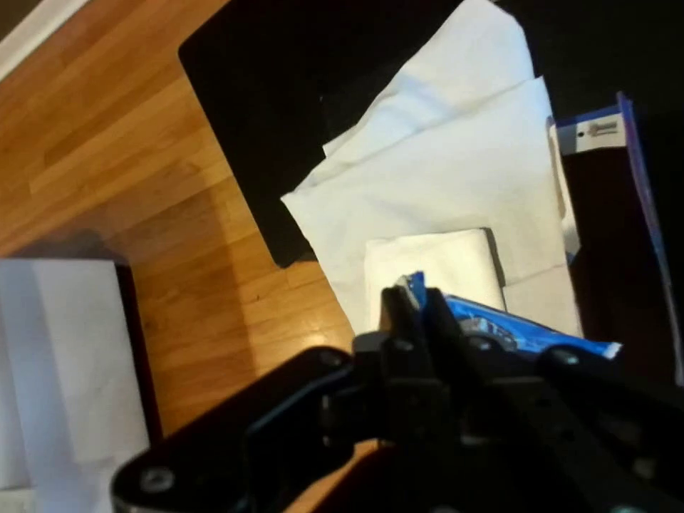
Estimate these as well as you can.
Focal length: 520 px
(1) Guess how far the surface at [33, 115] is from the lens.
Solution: About 214.6 centimetres.
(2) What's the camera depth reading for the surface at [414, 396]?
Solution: About 10.0 centimetres.
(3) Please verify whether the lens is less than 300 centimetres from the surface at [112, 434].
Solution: Yes.
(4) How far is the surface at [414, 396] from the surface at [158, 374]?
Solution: About 180.2 centimetres.
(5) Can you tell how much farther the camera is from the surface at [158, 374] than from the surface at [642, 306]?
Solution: About 135.7 centimetres.
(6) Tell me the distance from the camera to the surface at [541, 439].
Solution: About 8.9 centimetres.
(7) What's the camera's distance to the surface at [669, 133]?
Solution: About 37.9 centimetres.
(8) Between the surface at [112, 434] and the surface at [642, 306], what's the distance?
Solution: About 156.8 centimetres.
